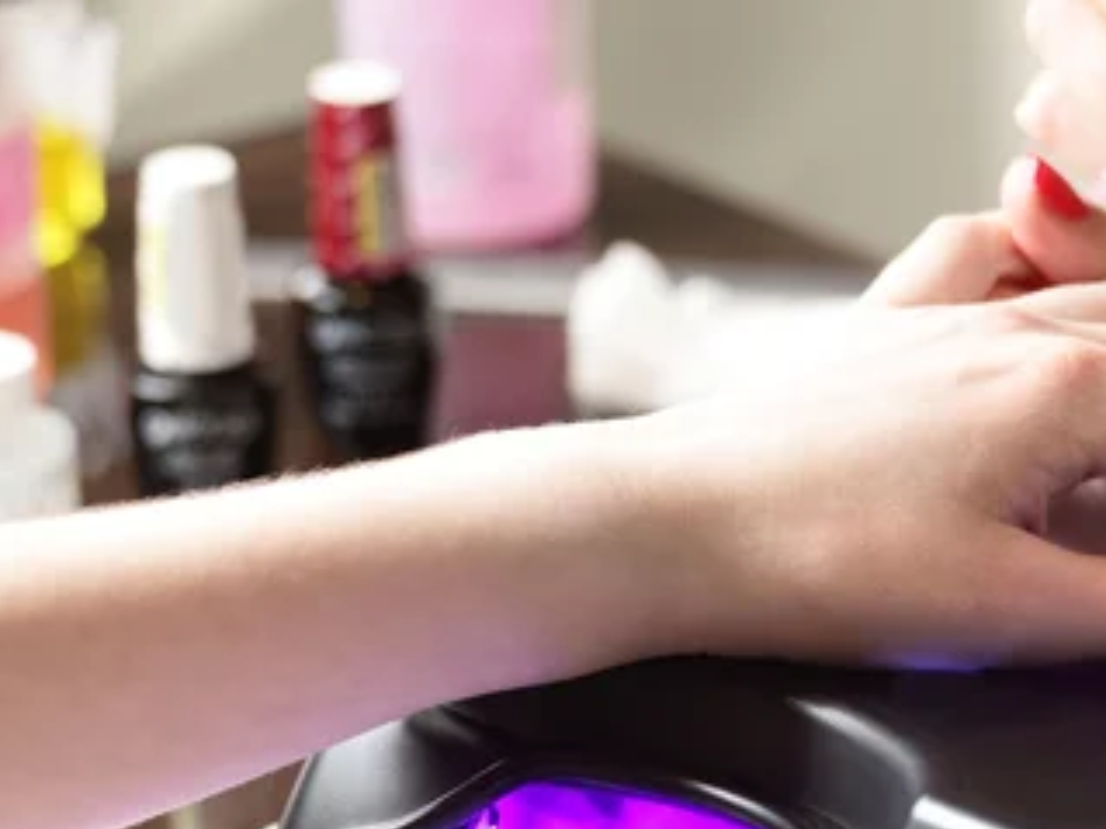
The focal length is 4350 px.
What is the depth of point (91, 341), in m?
1.051
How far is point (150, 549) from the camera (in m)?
0.680
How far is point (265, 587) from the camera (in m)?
0.678
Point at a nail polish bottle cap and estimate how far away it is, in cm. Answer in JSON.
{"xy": [192, 265], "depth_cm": 92.5}
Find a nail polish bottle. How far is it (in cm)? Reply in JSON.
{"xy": [362, 272], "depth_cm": 98.9}
